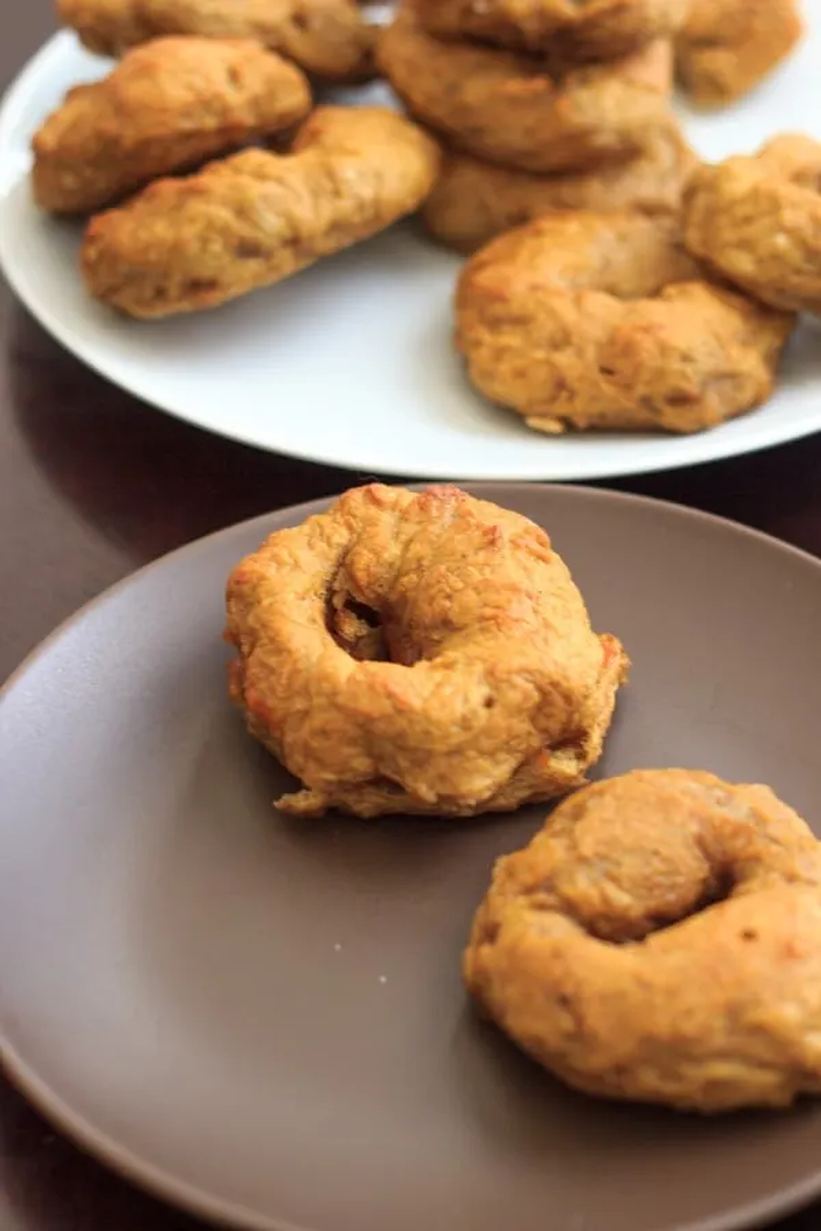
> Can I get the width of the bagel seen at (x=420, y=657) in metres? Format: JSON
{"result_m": 0.086}
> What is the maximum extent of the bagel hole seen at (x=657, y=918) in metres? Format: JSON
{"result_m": 0.029}
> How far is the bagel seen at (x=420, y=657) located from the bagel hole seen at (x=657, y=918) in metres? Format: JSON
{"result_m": 0.086}
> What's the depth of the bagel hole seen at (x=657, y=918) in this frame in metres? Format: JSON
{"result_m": 0.407}
